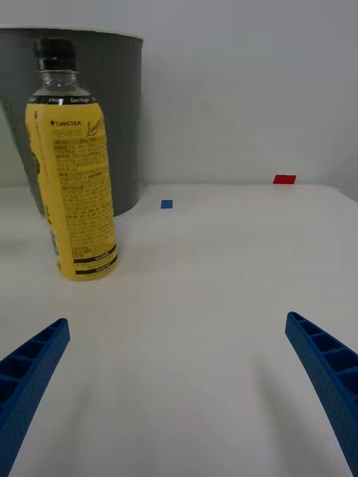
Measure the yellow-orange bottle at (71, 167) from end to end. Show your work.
Physical span ≈ 20.3 cm
Opposite edges: (53, 38), (87, 279)
Span in pixels = √((87 - 53)² + (279 - 38)²) = 243 px
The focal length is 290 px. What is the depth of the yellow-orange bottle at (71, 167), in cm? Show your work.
Distance = focal length × physical span / span in pixels = 290 × 20.3 / 243 = 24.2 cm
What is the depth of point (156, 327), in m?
0.240
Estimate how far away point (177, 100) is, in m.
0.505
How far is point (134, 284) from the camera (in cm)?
29.1
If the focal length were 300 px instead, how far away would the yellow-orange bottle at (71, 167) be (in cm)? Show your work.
Distance = focal length × physical span / span in pixels = 300 × 20.3 / 243 = 25.1 cm
